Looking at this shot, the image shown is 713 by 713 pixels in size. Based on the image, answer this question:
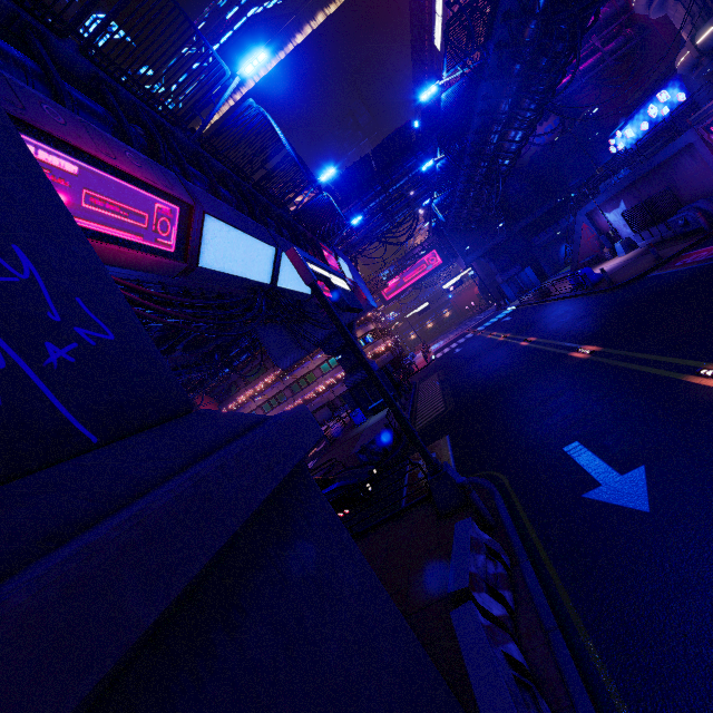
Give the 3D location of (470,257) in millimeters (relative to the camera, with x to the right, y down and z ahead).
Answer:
(14574, -12584, 45500)

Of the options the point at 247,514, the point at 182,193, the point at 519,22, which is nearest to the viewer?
the point at 247,514

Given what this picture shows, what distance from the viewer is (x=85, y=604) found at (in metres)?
1.37

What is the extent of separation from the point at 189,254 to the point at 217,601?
842 centimetres

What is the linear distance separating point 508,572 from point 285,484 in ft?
13.9

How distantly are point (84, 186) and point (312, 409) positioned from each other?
41.9 meters

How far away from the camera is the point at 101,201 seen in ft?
21.0

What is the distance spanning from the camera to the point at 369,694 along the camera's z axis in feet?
9.14

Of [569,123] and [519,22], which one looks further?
[569,123]

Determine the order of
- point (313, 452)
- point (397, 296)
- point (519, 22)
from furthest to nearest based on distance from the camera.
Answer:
1. point (397, 296)
2. point (313, 452)
3. point (519, 22)

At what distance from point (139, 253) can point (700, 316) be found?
14430mm

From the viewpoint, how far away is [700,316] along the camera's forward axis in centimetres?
1003

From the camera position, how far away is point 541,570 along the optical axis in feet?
17.8

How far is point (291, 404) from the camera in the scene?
4669 cm

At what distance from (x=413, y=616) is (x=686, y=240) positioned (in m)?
23.2

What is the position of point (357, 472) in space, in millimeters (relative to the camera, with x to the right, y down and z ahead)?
(20, 4102, 12562)

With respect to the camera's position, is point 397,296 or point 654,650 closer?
point 654,650

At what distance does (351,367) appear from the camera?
99.3ft

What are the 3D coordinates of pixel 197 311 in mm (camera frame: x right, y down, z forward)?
(-6586, -1872, 14789)

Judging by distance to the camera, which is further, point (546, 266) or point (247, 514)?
point (546, 266)

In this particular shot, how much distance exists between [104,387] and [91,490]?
1.07 m

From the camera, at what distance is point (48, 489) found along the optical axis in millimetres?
1981

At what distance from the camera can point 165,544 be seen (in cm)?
178
